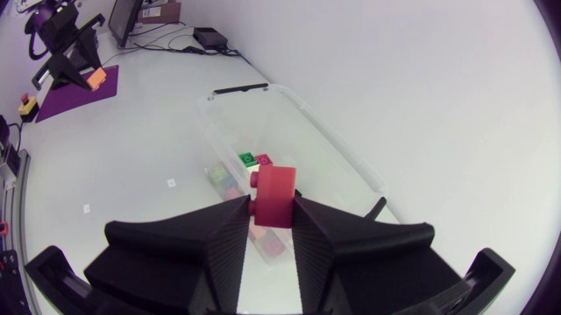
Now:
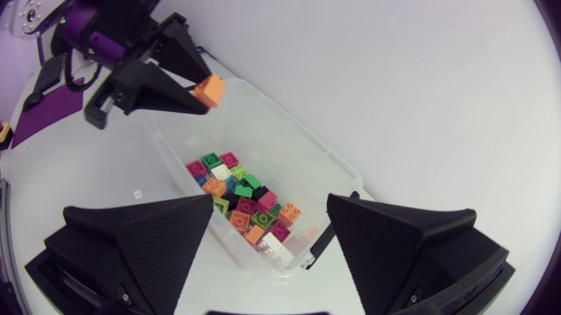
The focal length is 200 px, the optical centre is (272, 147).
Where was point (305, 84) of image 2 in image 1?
[337, 98]
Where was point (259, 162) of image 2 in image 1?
[293, 166]
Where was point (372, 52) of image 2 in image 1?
[402, 74]
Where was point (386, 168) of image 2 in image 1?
[404, 184]
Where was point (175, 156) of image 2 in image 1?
[229, 148]
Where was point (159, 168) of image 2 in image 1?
[193, 161]
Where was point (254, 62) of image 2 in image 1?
[289, 72]
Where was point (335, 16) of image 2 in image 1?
[370, 36]
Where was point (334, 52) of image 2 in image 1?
[367, 70]
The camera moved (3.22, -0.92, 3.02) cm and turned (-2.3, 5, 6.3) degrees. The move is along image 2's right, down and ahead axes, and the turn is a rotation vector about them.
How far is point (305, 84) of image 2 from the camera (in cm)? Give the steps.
In image 1: (337, 98)
Lens distortion: small
Corrected for the turn = (337, 98) rotated by (2.3, -5, -6.3) degrees = (313, 85)
Disparity in x = 313 - 305 = 8 px, too small to triangulate
Estimated depth ≈ 53.6 cm
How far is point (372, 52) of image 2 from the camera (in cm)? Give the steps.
In image 1: (402, 74)
Lens distortion: too large to triangulate
Estimated depth ≈ 37.4 cm
